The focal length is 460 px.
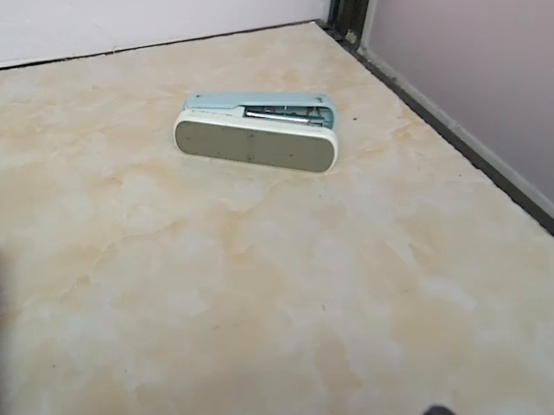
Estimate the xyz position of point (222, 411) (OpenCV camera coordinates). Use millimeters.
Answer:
(-25, 80, 198)

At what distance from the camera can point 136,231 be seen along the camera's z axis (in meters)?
0.263

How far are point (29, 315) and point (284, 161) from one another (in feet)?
0.577

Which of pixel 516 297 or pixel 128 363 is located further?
pixel 516 297

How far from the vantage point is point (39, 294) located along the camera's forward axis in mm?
225

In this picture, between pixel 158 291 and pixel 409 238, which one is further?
pixel 409 238

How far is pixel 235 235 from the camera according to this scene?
27.0 centimetres

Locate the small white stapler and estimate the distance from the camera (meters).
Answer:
(257,134), 0.298 meters

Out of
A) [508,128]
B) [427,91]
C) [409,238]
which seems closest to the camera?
[409,238]

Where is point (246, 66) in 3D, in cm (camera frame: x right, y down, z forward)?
(-3.1, -12.2, 41.9)

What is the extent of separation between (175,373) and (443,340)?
126 millimetres

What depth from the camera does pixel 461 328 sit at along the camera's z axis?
0.795ft

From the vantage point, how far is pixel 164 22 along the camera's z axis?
1.492 ft

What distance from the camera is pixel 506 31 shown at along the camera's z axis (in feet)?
1.216

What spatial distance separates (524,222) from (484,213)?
0.071ft

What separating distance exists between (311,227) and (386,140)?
0.354 ft

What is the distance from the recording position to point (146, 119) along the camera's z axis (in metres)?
0.345

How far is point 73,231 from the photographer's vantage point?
258 mm
